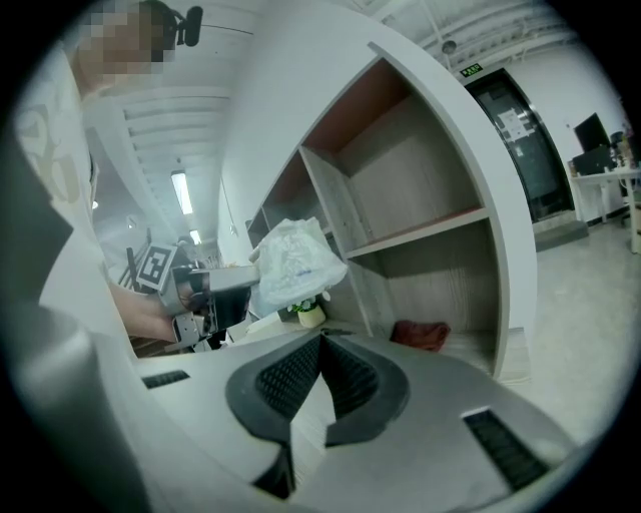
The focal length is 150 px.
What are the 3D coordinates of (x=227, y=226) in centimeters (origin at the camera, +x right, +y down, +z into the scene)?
(-138.5, -38.4, 200.6)

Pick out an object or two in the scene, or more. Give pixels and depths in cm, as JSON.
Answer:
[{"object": "dark red cloth", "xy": [421, 334], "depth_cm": 30.1}]

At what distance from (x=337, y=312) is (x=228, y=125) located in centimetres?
187.9

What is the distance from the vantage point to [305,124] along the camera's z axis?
1.460ft

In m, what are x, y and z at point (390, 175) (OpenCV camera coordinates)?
(0.158, -0.178, 0.310)

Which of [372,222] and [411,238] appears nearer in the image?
[411,238]

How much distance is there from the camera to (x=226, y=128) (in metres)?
1.16

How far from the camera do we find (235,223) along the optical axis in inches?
62.20

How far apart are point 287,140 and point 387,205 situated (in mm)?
511

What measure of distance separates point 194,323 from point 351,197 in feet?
1.32

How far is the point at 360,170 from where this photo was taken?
35.9cm

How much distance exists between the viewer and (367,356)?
67 mm

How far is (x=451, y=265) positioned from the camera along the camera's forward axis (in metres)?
0.26

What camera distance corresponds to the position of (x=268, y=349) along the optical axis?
7.4 cm

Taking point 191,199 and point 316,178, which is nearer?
point 316,178

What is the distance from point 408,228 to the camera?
1.038 feet

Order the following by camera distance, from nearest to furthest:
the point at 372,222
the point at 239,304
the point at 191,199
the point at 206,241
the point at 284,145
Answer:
the point at 239,304
the point at 372,222
the point at 284,145
the point at 191,199
the point at 206,241

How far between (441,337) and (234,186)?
172.6 cm
